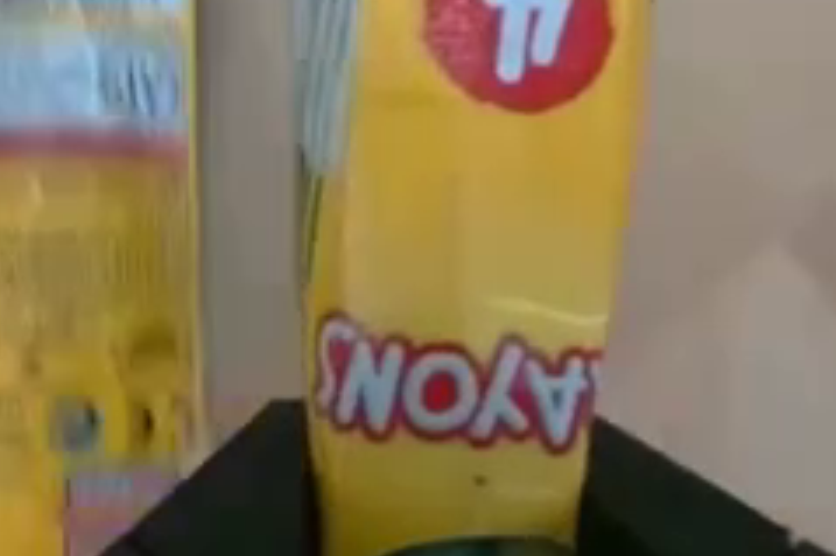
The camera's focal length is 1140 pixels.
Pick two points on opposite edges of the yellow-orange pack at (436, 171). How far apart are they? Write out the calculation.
True size ≈ 2.2 cm
Edges: (304, 166), (626, 179)
Apparent size = √((626 − 304)² + (179 − 166)²) = 322 px
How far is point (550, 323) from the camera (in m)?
0.078
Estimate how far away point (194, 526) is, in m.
0.076
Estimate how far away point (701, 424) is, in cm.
15.3
